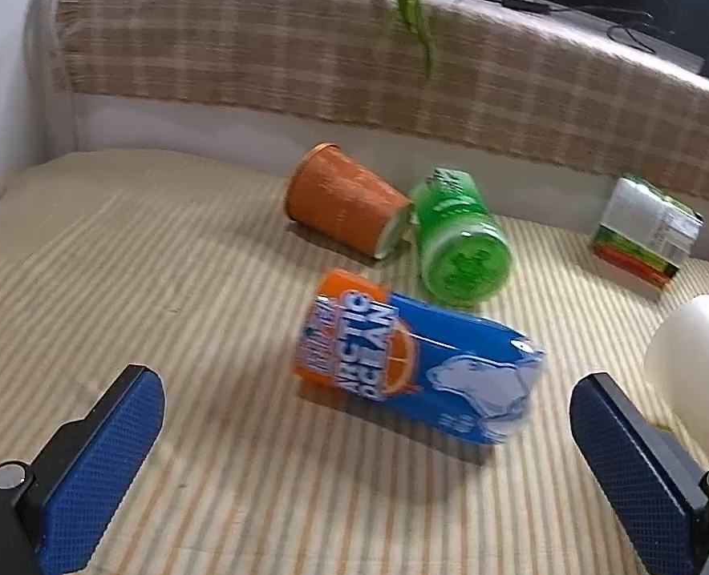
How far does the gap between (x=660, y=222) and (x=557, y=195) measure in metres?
0.121

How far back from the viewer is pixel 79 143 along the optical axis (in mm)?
475

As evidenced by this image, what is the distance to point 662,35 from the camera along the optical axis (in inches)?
39.81

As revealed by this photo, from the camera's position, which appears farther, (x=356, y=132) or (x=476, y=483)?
(x=356, y=132)

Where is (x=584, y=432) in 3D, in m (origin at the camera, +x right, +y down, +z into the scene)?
(0.052, 0.034, 0.102)

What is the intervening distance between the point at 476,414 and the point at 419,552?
0.073 meters

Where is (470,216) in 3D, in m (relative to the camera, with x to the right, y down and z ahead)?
(0.081, -0.049, 0.338)

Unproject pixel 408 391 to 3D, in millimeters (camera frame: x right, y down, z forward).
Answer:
(27, 52, 241)

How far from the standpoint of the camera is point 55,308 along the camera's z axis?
0.285 metres

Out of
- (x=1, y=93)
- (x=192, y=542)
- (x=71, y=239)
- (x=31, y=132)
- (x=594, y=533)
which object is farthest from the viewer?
(x=31, y=132)

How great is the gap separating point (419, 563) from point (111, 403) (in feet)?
0.569

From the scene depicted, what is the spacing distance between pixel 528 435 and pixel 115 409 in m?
0.245

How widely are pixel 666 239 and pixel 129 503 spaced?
1.516 ft

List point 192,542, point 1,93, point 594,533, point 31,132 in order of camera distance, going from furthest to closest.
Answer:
point 31,132 > point 1,93 > point 594,533 > point 192,542

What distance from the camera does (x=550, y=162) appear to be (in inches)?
18.27

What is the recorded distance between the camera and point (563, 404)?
0.969 feet

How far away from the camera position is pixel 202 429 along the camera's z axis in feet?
0.802

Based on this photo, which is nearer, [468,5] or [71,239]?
[71,239]

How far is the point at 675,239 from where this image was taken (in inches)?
15.30

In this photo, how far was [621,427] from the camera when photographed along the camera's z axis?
3.37 inches

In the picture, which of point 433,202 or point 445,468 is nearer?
point 445,468

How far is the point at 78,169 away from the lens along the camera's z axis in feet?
1.404

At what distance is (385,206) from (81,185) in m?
0.285
